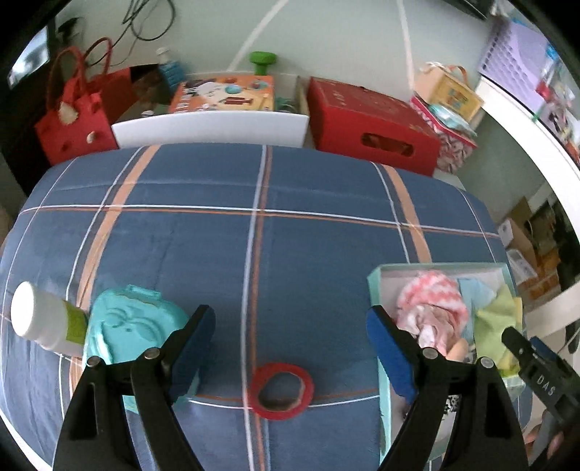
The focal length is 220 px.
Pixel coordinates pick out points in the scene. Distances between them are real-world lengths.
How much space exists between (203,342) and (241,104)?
0.448 m

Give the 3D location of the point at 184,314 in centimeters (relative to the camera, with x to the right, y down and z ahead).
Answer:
(-6.7, 4.2, 12.8)

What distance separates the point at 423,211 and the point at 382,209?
0.293 feet

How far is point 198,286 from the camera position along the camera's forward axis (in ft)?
0.692

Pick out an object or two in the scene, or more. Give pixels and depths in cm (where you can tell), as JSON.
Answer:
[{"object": "teal pouch", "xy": [134, 333], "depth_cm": 10.5}, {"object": "box", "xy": [377, 281], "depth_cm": 20.9}, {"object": "white bin", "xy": [210, 127], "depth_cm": 34.4}, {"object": "red bag", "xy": [73, 116]}, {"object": "white-capped green bottle", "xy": [40, 324]}, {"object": "red ring", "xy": [283, 390]}]

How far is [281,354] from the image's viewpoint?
0.625 feet

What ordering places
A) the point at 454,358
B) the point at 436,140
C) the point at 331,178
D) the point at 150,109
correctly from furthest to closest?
the point at 436,140 > the point at 150,109 > the point at 331,178 > the point at 454,358

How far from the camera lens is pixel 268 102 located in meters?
0.388

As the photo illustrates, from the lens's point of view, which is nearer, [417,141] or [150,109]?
[150,109]

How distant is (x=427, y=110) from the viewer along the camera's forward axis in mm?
467

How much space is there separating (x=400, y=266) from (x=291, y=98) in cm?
57.0

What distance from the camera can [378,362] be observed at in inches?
7.59

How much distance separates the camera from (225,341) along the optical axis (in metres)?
0.189

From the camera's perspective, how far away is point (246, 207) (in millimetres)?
269

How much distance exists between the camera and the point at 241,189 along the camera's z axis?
284 mm

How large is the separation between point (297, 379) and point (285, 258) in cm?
12.5

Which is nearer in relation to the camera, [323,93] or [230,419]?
[230,419]

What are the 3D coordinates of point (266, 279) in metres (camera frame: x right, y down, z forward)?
(-0.022, 0.030, 0.226)
